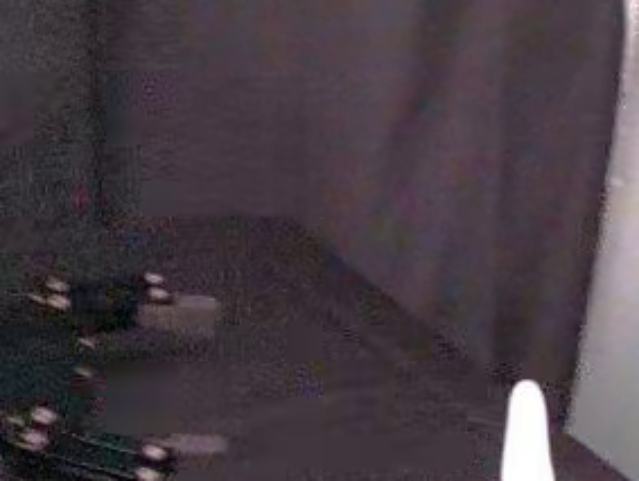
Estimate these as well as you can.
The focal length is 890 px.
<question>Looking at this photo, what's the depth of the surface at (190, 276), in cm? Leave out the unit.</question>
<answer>75.2</answer>
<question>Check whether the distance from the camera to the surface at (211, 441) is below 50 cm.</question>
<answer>Yes.</answer>
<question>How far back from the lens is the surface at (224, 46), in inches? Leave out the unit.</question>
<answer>31.7</answer>
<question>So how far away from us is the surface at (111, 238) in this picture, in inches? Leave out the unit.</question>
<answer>32.3</answer>
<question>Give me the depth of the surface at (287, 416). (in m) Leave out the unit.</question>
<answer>0.565</answer>
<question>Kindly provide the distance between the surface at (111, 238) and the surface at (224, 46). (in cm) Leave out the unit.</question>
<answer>19.6</answer>
